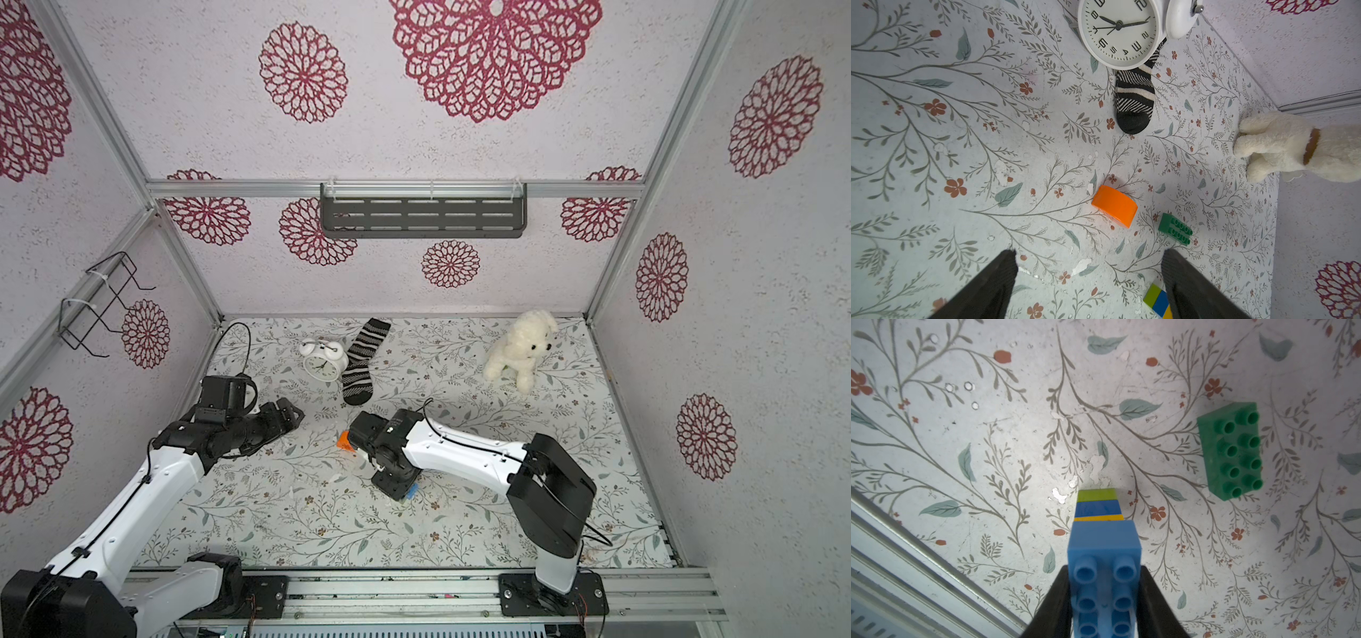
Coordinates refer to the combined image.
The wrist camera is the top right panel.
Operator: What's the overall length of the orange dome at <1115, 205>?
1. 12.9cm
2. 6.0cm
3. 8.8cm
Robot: 2
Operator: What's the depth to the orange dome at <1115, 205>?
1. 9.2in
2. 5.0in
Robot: 1
